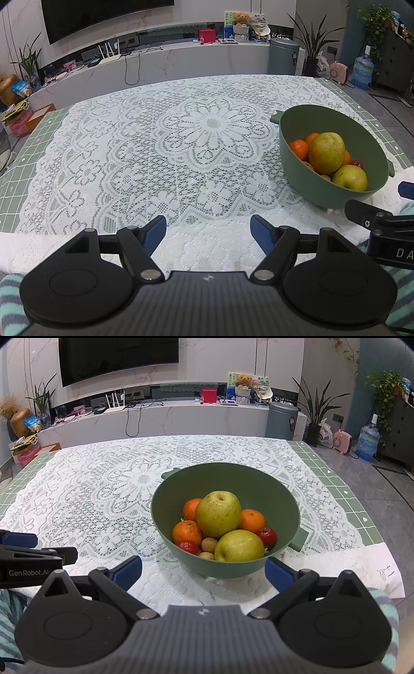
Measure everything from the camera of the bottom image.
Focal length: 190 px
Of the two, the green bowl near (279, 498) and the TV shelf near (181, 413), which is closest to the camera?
The green bowl is nearer the lens.
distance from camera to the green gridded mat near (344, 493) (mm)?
It's roughly 412 millimetres from the lens.
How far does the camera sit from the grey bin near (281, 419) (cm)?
Around 132.1 centimetres.
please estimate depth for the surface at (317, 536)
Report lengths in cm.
Looks like 30.9 centimetres.
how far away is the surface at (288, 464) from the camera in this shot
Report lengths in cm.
Roughly 50.1 centimetres.
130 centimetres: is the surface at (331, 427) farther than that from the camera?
Yes
